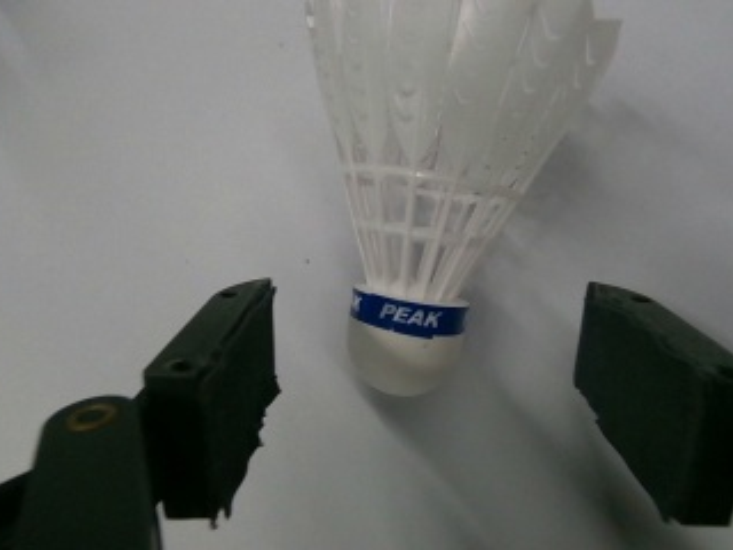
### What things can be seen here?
A shuttlecock, the two dark jaws of a gripper and a pale surface are in view.

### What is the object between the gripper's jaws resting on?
It is lying on a plain, pale surface.

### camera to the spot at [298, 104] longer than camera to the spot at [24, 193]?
No.

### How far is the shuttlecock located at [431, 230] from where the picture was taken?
Around 9.5cm.

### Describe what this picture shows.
A white shuttlecock with a blue band reading PEAK lies on a pale surface, with a gripper's dark, rough-edged jaws open on either side of its base.

